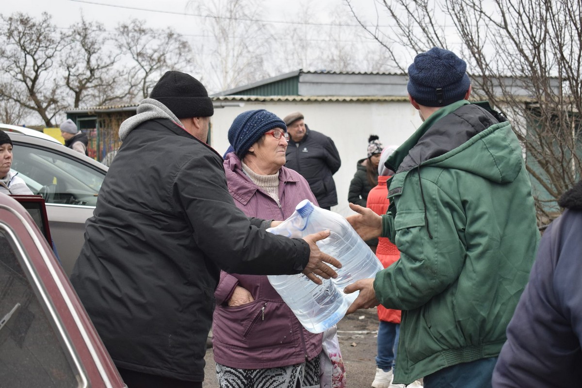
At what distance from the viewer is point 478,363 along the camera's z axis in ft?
7.73

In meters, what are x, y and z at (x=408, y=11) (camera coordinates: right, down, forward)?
(1.11, -1.73, 5.88)

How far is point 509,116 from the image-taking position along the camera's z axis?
238 inches

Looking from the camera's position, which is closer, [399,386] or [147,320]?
[147,320]

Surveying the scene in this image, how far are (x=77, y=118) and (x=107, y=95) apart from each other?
10788mm

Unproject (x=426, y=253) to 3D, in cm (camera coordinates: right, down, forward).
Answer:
(50, 22, 231)

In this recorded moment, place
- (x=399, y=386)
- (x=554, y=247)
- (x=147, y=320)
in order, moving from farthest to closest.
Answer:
(x=399, y=386) → (x=147, y=320) → (x=554, y=247)

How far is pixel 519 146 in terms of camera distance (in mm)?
2451

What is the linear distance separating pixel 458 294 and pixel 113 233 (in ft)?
4.37

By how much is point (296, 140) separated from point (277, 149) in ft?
15.9

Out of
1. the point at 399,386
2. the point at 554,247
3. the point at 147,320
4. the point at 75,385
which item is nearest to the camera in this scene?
the point at 554,247

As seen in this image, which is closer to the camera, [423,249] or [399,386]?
[423,249]

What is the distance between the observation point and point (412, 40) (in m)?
5.96

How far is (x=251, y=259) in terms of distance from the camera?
2.39 meters

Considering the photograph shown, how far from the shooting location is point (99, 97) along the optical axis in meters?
33.7

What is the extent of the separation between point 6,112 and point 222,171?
94.2 feet

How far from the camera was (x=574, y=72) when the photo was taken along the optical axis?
521 centimetres

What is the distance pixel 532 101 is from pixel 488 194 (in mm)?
4217

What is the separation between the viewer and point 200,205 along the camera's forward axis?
2316mm

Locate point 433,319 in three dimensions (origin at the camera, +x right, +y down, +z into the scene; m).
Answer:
(0.55, 0.49, 2.39)

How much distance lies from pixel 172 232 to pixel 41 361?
756 mm

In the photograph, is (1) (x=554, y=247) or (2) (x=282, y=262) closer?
(1) (x=554, y=247)

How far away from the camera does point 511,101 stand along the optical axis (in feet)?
19.0
